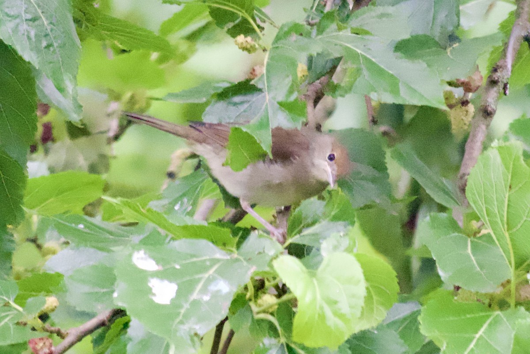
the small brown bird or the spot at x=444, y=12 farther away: the small brown bird
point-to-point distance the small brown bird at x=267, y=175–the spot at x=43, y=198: 119 mm
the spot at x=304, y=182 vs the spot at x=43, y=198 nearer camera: the spot at x=43, y=198
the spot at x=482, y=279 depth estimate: 238 mm
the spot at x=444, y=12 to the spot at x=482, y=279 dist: 114 mm
